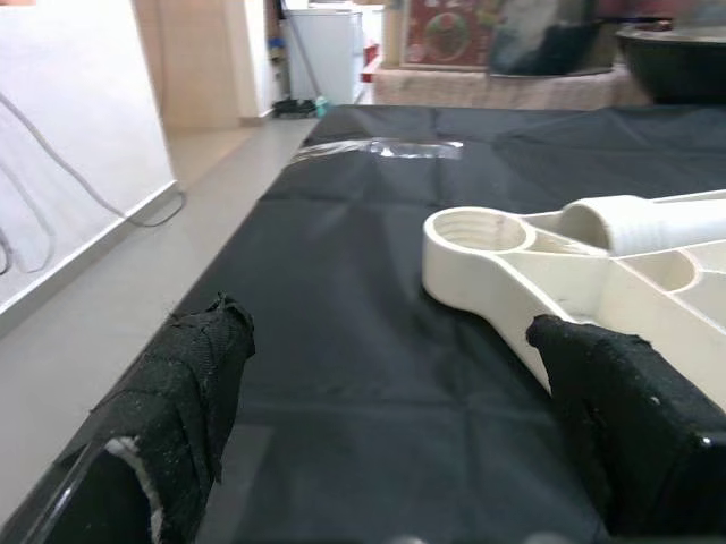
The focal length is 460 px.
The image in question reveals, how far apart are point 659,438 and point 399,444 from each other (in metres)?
0.105

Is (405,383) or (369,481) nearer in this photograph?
(369,481)

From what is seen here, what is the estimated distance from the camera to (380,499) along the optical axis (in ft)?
0.459

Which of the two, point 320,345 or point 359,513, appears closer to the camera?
point 359,513

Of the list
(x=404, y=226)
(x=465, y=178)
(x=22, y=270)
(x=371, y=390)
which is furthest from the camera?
(x=22, y=270)

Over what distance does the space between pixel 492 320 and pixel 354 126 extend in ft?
1.243

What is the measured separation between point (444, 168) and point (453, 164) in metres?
0.014

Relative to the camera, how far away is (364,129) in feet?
1.668

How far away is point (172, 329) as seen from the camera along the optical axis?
0.266ft

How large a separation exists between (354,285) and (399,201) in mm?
115

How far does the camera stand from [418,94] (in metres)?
0.953

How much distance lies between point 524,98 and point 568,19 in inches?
6.25

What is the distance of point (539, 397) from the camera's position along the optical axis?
17.7 centimetres

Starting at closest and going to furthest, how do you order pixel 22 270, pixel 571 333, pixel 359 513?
1. pixel 571 333
2. pixel 359 513
3. pixel 22 270

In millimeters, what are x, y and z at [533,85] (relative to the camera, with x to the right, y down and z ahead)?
(321, -369, 901)

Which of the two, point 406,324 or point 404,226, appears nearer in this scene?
point 406,324

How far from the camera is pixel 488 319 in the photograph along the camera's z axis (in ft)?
0.685

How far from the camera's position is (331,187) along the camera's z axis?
361mm

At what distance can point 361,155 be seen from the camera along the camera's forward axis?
1.403 feet

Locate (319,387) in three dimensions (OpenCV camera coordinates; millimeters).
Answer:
(-20, 45, 180)

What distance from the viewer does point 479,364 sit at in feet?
0.631

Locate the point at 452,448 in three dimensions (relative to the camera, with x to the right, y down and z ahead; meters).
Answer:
(0.028, 0.060, 0.156)
